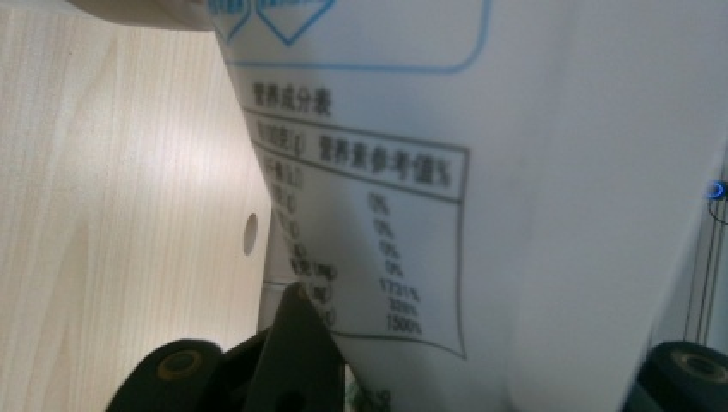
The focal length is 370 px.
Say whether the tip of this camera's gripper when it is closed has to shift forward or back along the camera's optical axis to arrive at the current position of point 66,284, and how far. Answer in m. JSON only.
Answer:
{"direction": "forward", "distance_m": 0.048}

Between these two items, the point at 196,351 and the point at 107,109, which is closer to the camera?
the point at 196,351

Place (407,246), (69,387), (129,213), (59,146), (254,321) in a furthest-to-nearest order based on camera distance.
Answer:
(254,321)
(129,213)
(69,387)
(59,146)
(407,246)

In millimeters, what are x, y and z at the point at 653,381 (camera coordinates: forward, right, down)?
(64, 51, 30)

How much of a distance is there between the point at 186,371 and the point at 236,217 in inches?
12.23

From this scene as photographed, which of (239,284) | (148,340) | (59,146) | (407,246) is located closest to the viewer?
(407,246)

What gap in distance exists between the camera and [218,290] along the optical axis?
1.119 feet

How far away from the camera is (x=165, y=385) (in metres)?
0.063

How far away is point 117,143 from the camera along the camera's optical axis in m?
0.181

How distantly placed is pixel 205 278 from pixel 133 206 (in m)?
0.122

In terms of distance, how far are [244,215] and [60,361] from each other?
0.769ft

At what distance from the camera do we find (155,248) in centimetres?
22.7

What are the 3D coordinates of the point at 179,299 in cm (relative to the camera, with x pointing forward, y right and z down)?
(26.6, -13.1, 6.6)

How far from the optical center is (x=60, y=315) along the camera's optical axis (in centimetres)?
16.0

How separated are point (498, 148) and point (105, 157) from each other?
0.188 metres

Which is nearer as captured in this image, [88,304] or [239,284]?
[88,304]

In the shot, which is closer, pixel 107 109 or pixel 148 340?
pixel 107 109

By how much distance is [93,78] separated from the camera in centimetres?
16.1

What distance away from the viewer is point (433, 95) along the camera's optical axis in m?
0.048

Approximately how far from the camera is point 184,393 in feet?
0.200

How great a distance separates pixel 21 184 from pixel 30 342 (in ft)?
0.208

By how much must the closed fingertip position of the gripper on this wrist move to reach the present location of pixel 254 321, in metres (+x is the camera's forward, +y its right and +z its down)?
(0.366, -0.147, 0.139)

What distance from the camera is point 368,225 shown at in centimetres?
5.6

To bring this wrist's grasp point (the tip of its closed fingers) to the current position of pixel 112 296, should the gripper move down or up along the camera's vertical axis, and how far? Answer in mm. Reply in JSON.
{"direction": "down", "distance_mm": 38}

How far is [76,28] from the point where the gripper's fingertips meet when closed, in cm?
15.2

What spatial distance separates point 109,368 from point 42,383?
4.3 cm

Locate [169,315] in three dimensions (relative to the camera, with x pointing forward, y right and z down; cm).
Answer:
(25.3, -13.2, 7.4)
